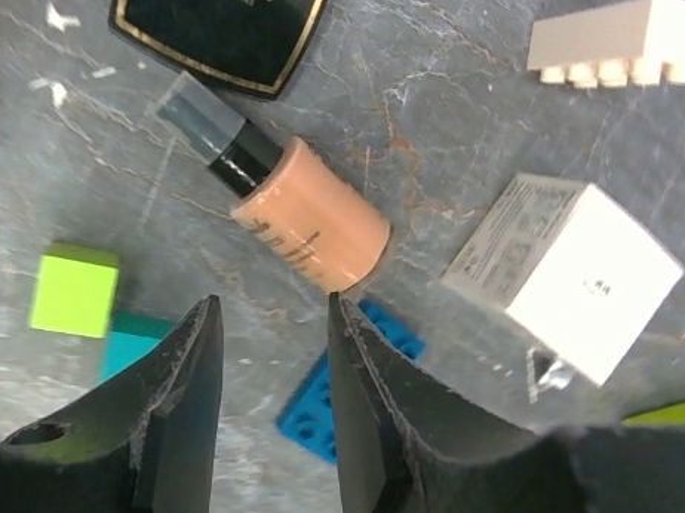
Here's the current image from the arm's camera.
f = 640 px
Which way should the camera turn, left or right, for the white carton at x=561, y=266 to leave the frame before whatever is at the centre of the current view does?
=> Left.
If you stood opposite the camera facing the lens, which side is the white carton at x=561, y=266 on, left or right?
=> Left.
